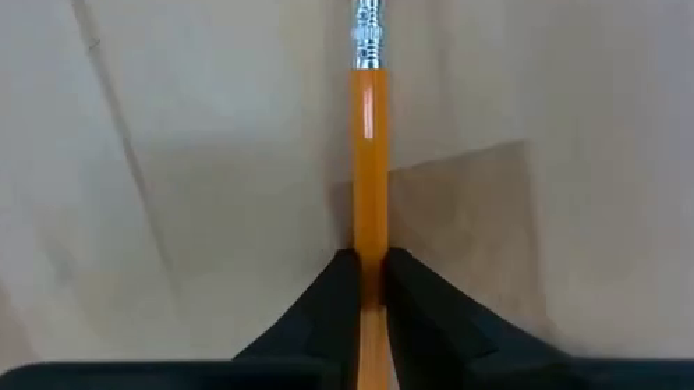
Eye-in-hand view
distance from camera to the wooden table at x=155, y=148?

3.8 in

How far does the camera sit from the spot at x=206, y=123?

3.7 in

So how far away from us is the spot at x=684, y=215 in this picture?

3.8 in

From the camera's point of view, is the pencil at x=367, y=117 more than 2.1 in away? True or false?

true

